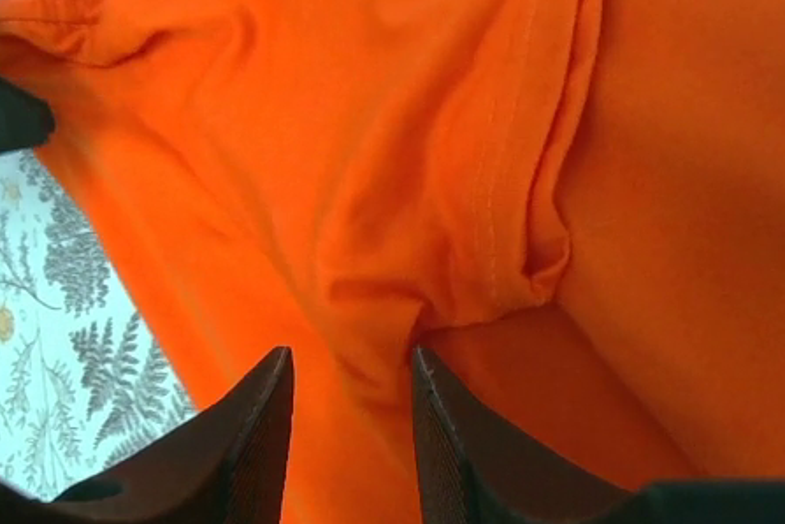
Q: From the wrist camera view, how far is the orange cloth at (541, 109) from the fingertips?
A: 2.8 inches.
